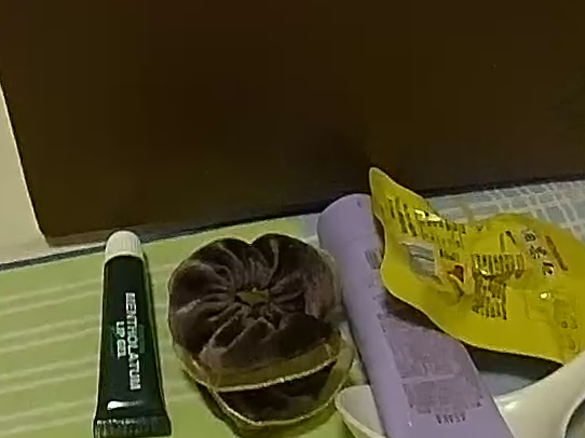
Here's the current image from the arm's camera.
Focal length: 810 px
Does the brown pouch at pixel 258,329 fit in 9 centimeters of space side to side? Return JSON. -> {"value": true}
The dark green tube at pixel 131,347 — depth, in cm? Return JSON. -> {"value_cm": 27.4}
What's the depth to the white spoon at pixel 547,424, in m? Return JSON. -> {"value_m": 0.237}
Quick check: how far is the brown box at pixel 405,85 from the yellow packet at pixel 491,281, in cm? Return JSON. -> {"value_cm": 7.5}
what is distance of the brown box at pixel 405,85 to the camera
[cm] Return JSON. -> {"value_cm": 26.7}
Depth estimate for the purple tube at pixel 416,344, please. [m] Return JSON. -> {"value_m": 0.250}
